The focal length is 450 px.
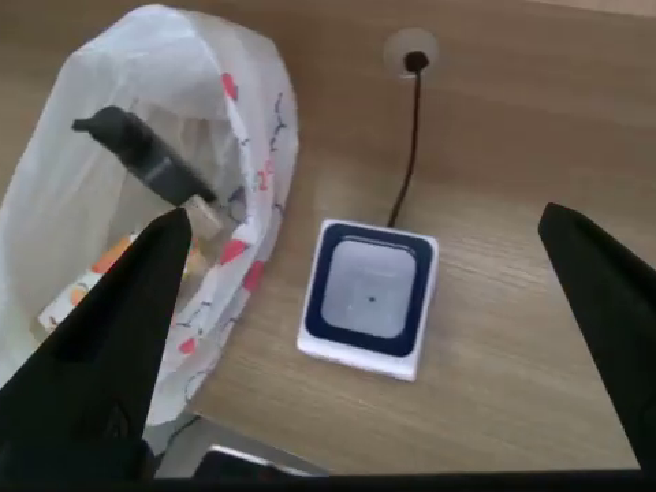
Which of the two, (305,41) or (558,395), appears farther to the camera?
(305,41)

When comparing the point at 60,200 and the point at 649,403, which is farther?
the point at 60,200

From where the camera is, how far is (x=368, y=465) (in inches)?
13.95

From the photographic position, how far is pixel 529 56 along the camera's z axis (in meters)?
0.417

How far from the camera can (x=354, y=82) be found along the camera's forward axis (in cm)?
44.9

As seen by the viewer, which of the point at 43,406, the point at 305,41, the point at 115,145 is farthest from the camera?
the point at 305,41

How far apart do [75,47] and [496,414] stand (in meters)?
0.600

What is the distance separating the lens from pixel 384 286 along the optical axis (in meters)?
0.329

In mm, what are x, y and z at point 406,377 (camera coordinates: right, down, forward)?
(57, 96, 325)

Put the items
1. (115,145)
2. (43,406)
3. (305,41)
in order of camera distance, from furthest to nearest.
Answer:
(305,41) > (115,145) > (43,406)

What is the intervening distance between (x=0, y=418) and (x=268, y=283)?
0.343 meters

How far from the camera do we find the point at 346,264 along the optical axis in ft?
1.102

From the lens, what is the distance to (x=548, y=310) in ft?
1.184

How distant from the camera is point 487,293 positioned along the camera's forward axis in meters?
0.373

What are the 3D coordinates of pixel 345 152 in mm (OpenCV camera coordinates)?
(17, -90, 430)

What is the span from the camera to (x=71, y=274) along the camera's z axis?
385 millimetres

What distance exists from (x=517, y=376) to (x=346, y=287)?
15.6 centimetres

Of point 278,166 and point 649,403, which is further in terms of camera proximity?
point 278,166

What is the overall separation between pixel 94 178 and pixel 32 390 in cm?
37.8

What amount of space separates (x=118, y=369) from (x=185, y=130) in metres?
0.391

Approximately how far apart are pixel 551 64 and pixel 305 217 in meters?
0.271

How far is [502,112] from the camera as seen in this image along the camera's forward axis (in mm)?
409

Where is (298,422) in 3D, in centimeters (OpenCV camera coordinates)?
(-2.4, 14.8, 37.0)
